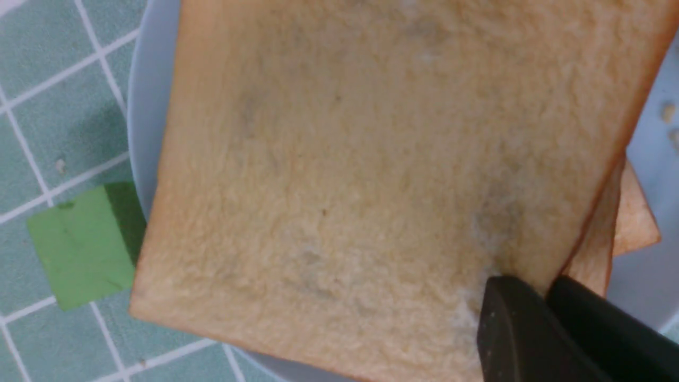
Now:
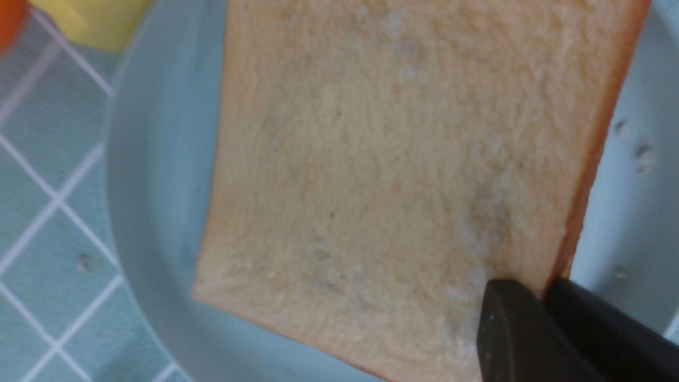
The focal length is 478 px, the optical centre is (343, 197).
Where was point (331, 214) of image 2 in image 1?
moved
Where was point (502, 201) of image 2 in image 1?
moved
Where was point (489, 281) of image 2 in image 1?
moved
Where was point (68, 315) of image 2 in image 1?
out of view
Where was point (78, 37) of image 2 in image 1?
out of view
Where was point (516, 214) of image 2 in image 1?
moved
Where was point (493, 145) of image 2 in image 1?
moved
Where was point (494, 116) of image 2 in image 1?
moved
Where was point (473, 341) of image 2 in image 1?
moved
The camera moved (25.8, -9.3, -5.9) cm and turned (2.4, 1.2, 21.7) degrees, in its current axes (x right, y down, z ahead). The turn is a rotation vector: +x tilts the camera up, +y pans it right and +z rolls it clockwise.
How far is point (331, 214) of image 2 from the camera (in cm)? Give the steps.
Match in image 1: it moved, so can't triangulate
Estimated depth ~ 12.8 cm
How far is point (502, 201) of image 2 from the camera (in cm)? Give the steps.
Match in image 1: it moved, so can't triangulate
Estimated depth ~ 10.9 cm
